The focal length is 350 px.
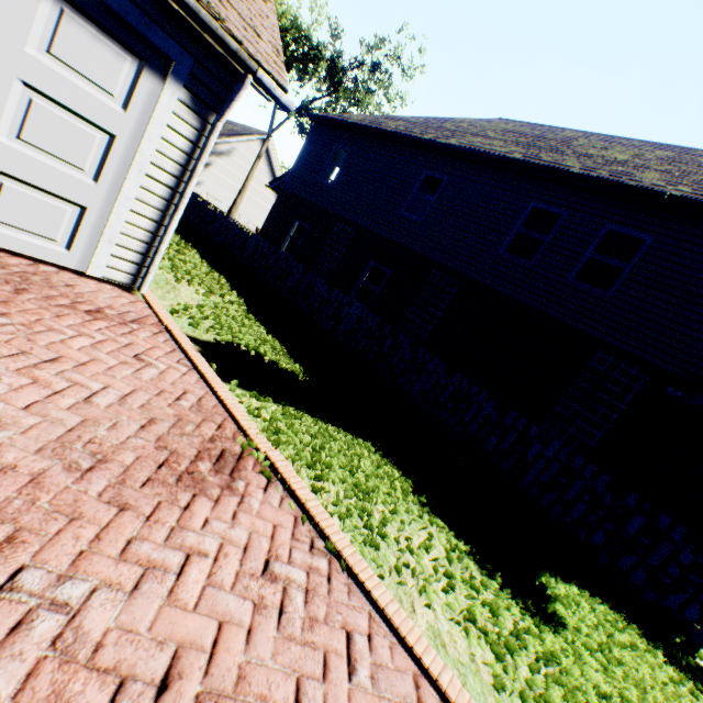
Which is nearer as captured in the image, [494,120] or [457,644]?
[457,644]

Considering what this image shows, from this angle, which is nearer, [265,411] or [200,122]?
[265,411]

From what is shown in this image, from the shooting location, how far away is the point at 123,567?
6.30 ft

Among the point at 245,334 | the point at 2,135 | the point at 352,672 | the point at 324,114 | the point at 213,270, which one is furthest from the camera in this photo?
the point at 324,114

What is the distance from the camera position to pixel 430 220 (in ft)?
38.4

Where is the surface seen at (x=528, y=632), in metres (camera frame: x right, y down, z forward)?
(1.64, 2.59, 3.25)

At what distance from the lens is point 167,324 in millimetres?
4738

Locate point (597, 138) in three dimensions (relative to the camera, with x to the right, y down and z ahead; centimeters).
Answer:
(913, -790, 1307)

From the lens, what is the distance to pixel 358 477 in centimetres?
394

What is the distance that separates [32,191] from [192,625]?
4.79 meters

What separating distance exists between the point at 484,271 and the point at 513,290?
1.03m

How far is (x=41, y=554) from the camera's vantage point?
1.76m

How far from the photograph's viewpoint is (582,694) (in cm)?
290

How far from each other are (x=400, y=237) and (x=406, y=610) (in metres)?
11.3

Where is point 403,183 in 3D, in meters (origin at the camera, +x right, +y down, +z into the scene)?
(1.87, -6.00, 12.59)

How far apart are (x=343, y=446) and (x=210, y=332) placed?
8.96 feet

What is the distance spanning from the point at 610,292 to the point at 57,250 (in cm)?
1066

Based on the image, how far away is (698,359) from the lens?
7.37 meters

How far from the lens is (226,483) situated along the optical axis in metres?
2.88

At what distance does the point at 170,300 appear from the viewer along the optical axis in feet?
18.5

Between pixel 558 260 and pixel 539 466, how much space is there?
5810mm

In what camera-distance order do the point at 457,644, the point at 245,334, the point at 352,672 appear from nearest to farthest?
1. the point at 352,672
2. the point at 457,644
3. the point at 245,334

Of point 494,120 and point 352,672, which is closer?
point 352,672
